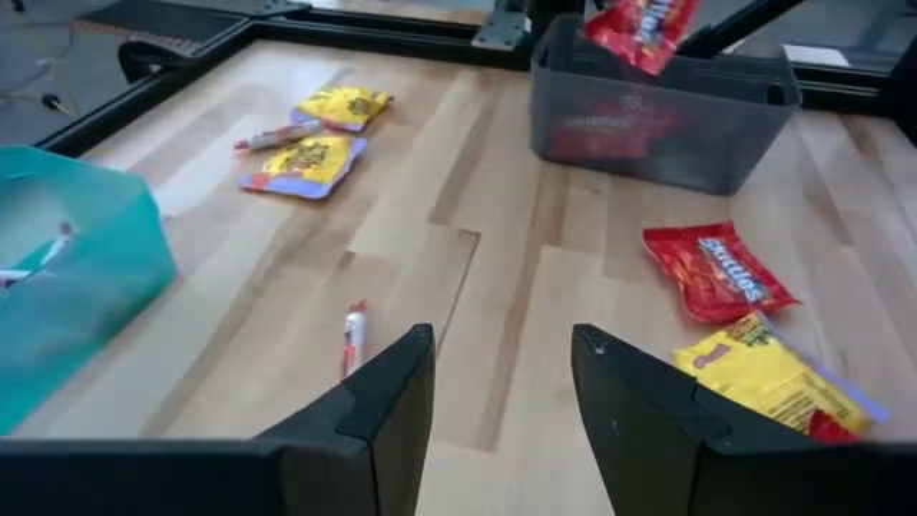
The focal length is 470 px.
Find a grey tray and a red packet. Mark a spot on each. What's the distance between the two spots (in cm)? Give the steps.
Grey tray: pixel (659, 106), depth ≈ 33.9 cm
Red packet: pixel (646, 26), depth ≈ 31.9 cm
Difference across the image ≈ 5.2 cm
Depth difference = 33.9 - 31.9 = 2.0 cm
Straight-line distance = √(difference across the image² + depth difference²) = √(5.2² + 2.0²) = 5.6 cm
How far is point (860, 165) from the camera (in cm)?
40.9
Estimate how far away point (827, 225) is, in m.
0.351
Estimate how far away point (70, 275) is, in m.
0.236
